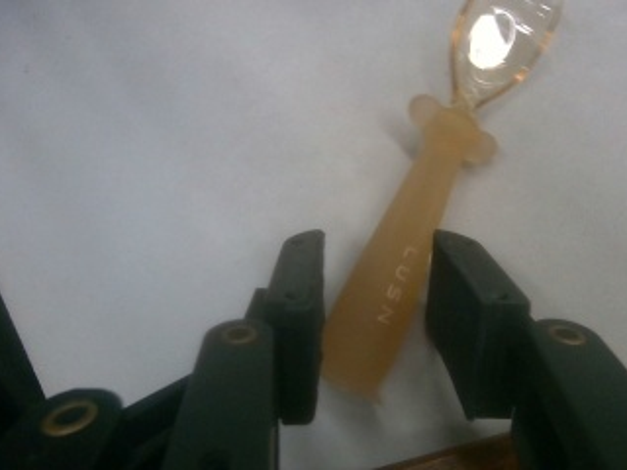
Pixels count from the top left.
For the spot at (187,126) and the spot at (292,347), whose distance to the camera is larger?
The spot at (187,126).
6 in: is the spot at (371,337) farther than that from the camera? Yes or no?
No.
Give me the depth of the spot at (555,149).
Approx. 4.7 in.
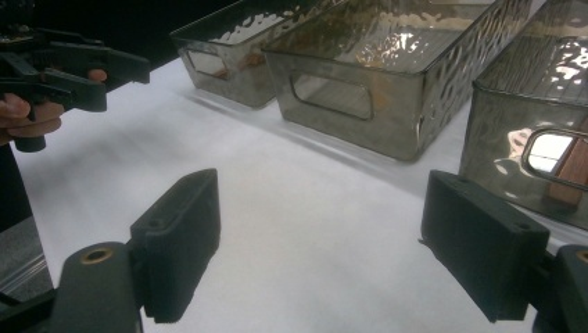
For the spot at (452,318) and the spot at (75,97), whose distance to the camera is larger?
The spot at (75,97).
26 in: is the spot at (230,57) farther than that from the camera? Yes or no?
No.
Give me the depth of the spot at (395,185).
Approx. 8.8 in.
